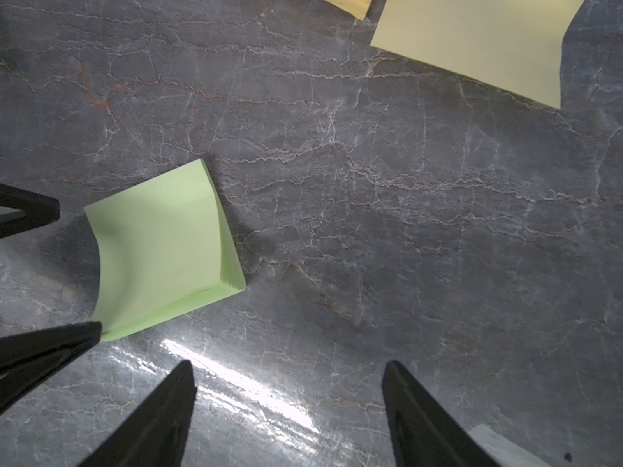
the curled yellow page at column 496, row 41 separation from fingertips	20 cm.
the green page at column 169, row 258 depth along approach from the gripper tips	6 cm.
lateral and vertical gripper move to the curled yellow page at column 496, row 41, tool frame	12 cm right, 11 cm up.
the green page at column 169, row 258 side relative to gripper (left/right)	Left.
